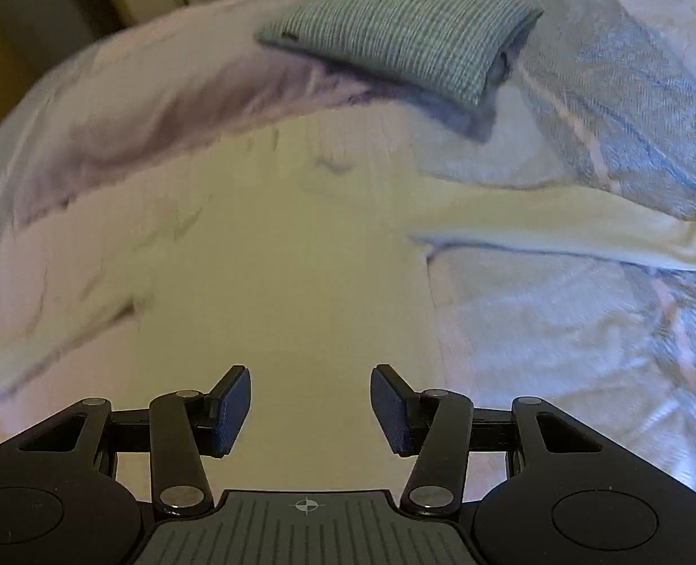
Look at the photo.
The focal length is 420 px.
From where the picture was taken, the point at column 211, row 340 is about 0.476 m away.
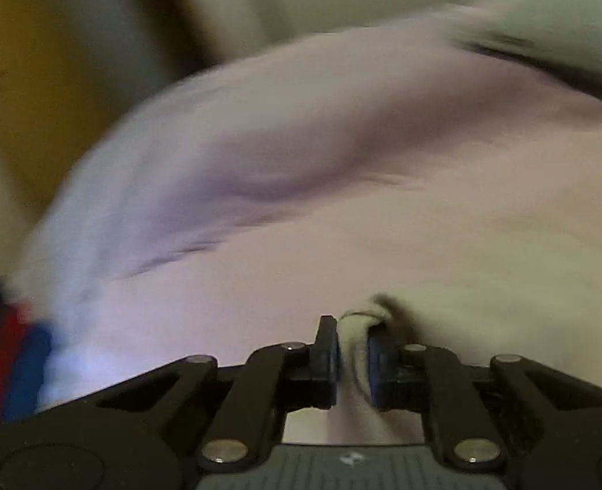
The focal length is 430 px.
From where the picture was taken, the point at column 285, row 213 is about 0.592 m away.
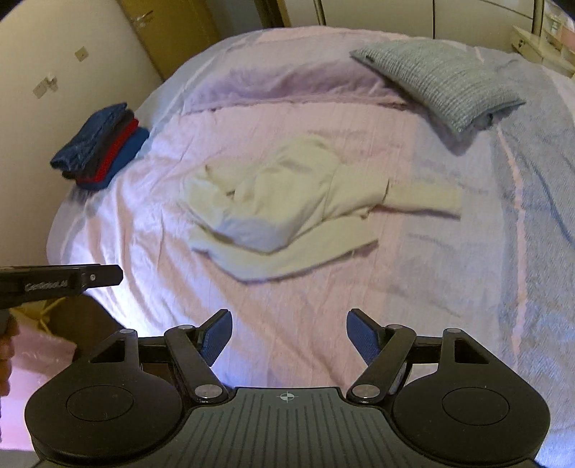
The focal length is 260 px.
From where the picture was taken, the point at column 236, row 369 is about 0.402 m away.
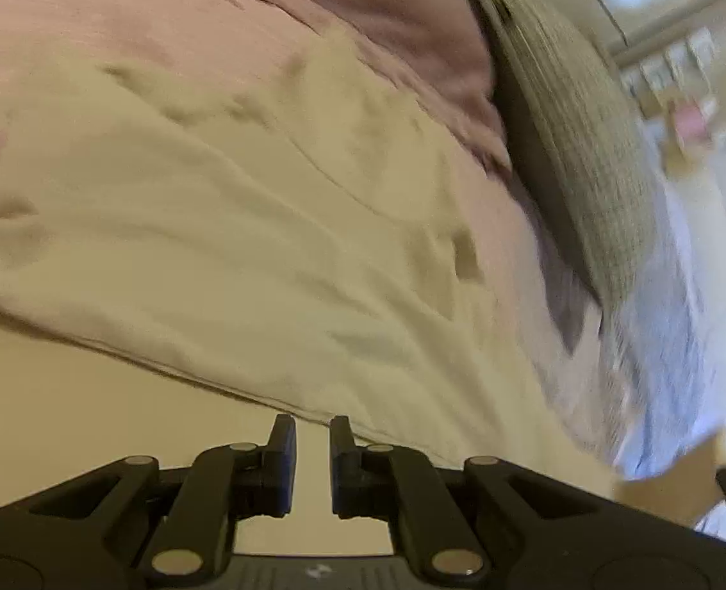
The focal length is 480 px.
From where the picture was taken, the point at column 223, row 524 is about 0.068 m away.
